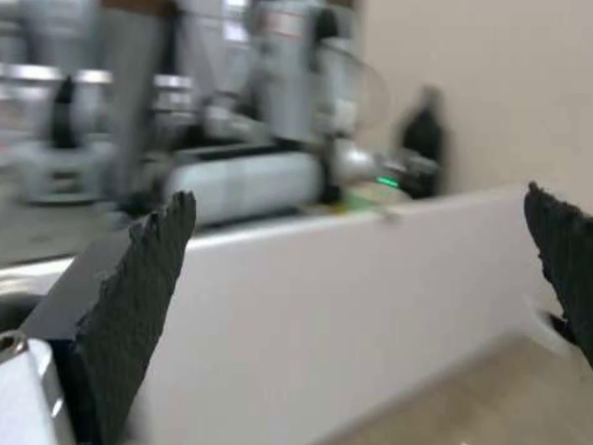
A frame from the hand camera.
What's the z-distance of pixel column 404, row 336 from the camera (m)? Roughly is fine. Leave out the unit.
1.0

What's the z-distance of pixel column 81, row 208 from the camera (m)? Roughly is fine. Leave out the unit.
2.3

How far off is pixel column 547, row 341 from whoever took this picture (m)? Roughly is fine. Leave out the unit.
1.3

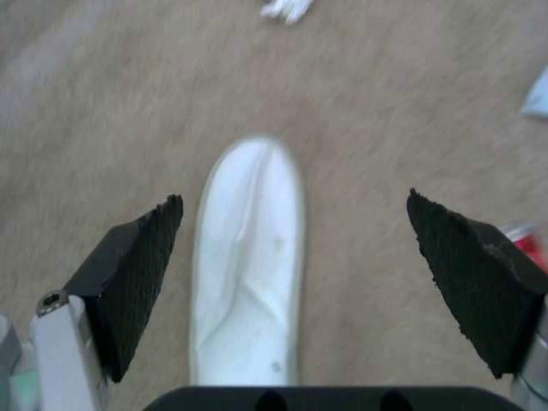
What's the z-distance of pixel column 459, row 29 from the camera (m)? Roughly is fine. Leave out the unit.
0.4

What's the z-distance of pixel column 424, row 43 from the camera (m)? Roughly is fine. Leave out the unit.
0.4

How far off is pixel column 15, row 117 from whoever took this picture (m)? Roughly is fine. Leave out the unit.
0.4

